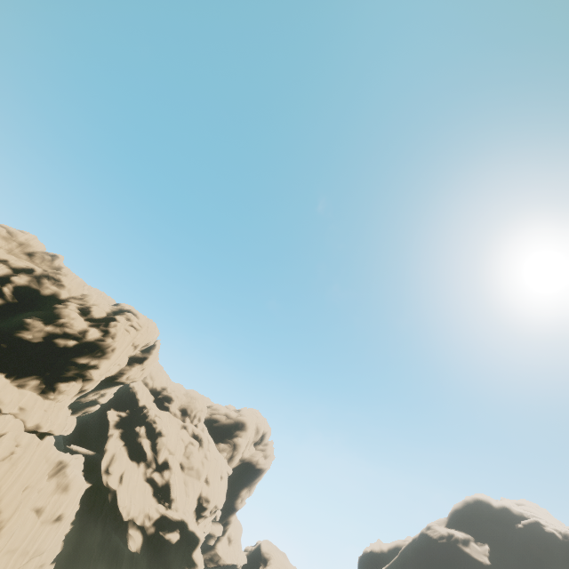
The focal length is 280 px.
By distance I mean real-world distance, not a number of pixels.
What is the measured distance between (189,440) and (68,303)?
3479 cm

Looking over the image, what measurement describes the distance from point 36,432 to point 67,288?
21.2m

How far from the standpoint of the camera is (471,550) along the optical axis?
57.6 metres

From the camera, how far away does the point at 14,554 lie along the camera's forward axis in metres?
29.2

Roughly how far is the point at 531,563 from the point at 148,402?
85.5m

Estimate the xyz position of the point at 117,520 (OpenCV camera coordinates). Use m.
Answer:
(-22.32, 31.61, 38.09)

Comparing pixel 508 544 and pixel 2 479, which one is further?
pixel 508 544

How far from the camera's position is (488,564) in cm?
5534

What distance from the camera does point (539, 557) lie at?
5828 centimetres

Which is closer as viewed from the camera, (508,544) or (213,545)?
(508,544)

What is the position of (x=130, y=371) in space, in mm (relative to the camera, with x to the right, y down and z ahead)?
(-25042, 14073, 46188)

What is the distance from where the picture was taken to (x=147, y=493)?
43406 mm

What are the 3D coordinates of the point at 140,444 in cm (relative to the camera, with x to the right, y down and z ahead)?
(-2511, 2791, 4975)

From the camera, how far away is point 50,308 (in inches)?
1569

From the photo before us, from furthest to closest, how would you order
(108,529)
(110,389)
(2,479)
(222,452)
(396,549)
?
1. (396,549)
2. (222,452)
3. (110,389)
4. (108,529)
5. (2,479)

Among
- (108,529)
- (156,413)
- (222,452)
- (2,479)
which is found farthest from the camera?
(222,452)

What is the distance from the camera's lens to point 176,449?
5259cm

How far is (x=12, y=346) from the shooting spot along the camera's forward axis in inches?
1309

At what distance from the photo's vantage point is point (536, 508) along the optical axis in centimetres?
7806

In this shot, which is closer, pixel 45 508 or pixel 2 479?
pixel 2 479

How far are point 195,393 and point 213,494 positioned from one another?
24.8 meters

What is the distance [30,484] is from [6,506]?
2538 millimetres

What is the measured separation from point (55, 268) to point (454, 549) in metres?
93.6
